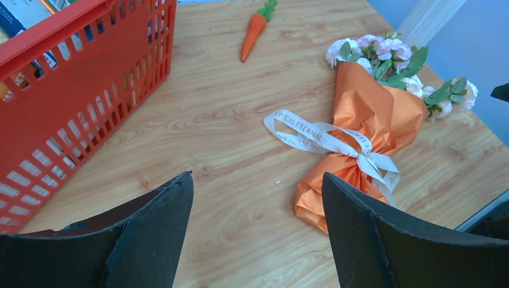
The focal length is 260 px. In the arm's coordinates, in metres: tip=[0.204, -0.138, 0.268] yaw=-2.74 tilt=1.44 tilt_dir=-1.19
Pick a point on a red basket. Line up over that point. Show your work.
Red basket: at (62, 113)
Spot straight below the gripper: (221, 252)
Error right in the picture ≈ -0.195 m
Error up in the picture ≈ 0.114 m
Picture right, in the arm's axes = (cos(yaw), sin(yaw)) = (cos(-2.74), sin(-2.74)) = (-0.920, -0.391)
Picture up, in the arm's axes = (-sin(yaw), cos(yaw)) = (0.391, -0.920)
Move = error right * picture right + error up * picture up = -0.195 * (-0.920, -0.391) + 0.114 * (0.391, -0.920) = (0.224, -0.029) m
New position = tip + move = (0.204, -0.138) + (0.224, -0.029) = (0.428, -0.167) m
Length of the move = sqrt(0.224^2 + (-0.029)^2) = 0.226 m
Already lined up (within 0.02 m)? 0.226 >= 0.02, so no
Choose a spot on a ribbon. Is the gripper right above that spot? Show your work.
Ribbon: at (313, 140)
Spot straight below the gripper: (221, 252)
Error right in the picture ≈ 0.148 m
Error up in the picture ≈ 0.190 m
Picture right, in the arm's axes = (cos(yaw), sin(yaw)) = (cos(-2.74), sin(-2.74)) = (-0.920, -0.391)
Picture up, in the arm's axes = (-sin(yaw), cos(yaw)) = (0.391, -0.920)
Move = error right * picture right + error up * picture up = 0.148 * (-0.920, -0.391) + 0.190 * (0.391, -0.920) = (-0.062, -0.233) m
New position = tip + move = (0.204, -0.138) + (-0.062, -0.233) = (0.142, -0.371) m
Length of the move = sqrt((-0.062)^2 + (-0.233)^2) = 0.241 m
Lined up (within 0.02 m)? 0.241 >= 0.02, so no
